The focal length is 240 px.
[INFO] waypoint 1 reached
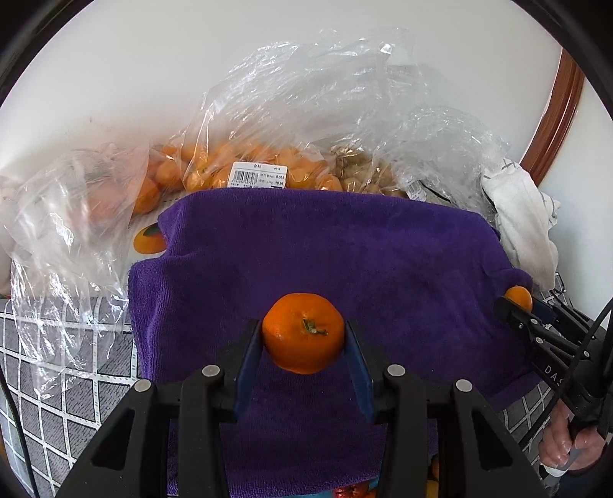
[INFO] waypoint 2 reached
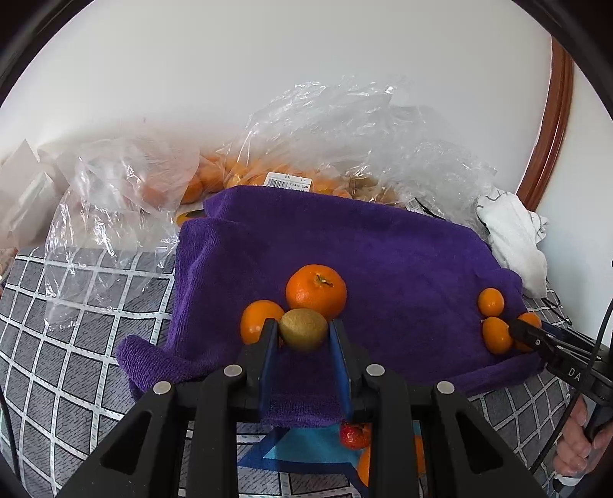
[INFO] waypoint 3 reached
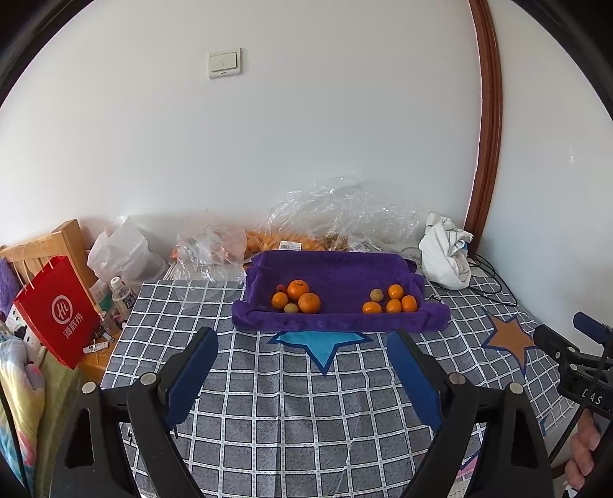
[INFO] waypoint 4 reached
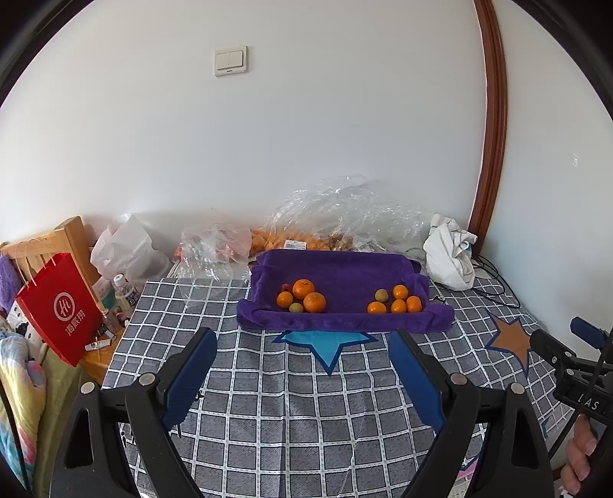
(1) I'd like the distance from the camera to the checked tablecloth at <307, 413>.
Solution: 27.3 centimetres.
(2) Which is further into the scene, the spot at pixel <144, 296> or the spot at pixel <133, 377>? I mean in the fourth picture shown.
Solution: The spot at pixel <144, 296>.
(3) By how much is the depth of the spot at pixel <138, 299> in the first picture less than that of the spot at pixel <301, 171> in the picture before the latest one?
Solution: 48.3 centimetres.
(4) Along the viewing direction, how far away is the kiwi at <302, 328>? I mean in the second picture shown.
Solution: 11.2 centimetres.
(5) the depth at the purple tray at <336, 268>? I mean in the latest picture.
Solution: 55.5 centimetres.
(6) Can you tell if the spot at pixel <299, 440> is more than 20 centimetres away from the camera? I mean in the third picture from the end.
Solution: No.
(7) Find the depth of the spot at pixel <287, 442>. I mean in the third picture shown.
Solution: 24.1 centimetres.
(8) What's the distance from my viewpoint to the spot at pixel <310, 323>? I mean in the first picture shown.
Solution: 10.4 centimetres.
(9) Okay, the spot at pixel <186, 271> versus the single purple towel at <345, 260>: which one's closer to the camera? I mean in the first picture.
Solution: The spot at pixel <186, 271>.
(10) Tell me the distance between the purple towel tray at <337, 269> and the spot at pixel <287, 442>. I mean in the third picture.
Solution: 40.0 centimetres.
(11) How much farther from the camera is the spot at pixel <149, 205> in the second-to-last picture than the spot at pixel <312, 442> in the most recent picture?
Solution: 37.6 centimetres.
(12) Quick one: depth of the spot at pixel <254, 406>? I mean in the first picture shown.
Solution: 12.2 centimetres.
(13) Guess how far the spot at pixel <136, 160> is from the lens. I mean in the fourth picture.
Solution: 53.9 centimetres.
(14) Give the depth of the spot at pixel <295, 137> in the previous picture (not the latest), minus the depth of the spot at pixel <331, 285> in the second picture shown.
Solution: 39.7 centimetres.
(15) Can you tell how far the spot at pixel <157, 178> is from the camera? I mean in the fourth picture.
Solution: 57.9 centimetres.
